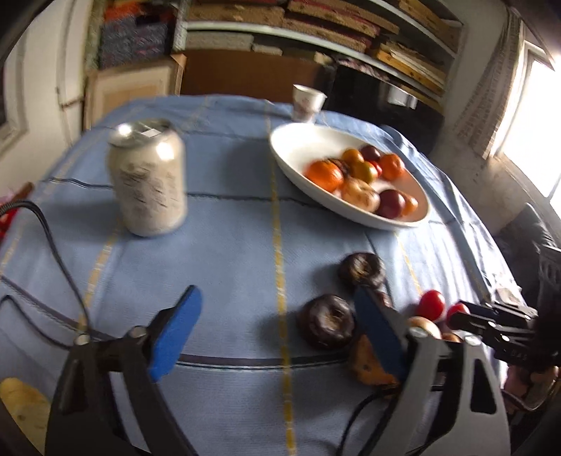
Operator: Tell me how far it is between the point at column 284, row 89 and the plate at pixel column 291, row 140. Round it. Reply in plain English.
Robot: The actual distance between the point at column 284, row 89 and the plate at pixel column 291, row 140 is close to 40 inches.
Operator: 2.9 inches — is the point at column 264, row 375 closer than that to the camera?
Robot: No
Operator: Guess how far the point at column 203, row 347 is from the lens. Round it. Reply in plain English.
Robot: The distance from the camera to the point at column 203, row 347 is 5 inches.
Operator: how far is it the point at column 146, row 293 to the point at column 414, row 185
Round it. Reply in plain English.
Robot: Between the point at column 146, row 293 and the point at column 414, row 185, the distance is 16 inches.
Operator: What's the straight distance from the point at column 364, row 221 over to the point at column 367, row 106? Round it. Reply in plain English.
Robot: The straight-line distance between the point at column 364, row 221 and the point at column 367, row 106 is 49 inches.
